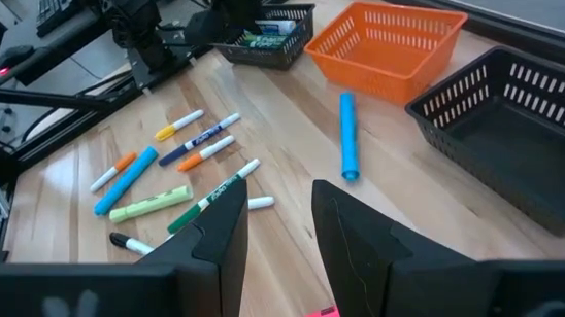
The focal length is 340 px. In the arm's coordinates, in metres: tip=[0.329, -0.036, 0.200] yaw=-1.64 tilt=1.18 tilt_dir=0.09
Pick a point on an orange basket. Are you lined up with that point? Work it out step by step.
Orange basket: pixel (380, 53)
Spot straight below the gripper: below the image
Offset right in the image ≈ 0.102 m
Offset up in the image ≈ 0.333 m
Image right, in the arm's axes = (cos(yaw), sin(yaw)) = (cos(-1.64), sin(-1.64)) = (-0.069, -0.998)
Image up, in the arm's axes = (-sin(yaw), cos(yaw)) = (0.998, -0.069)
Move = offset right · image right + offset up · image up = 0.102 · (-0.069, -0.998) + 0.333 · (0.998, -0.069) = (0.325, -0.125) m
Target = tip + move = (0.329, -0.036) + (0.325, -0.125) = (0.654, -0.161) m
Length of the move = √(0.325² + (-0.125)²) = 0.348 m
Lined up (within 0.02 m)? 0.348 ≥ 0.02, so no
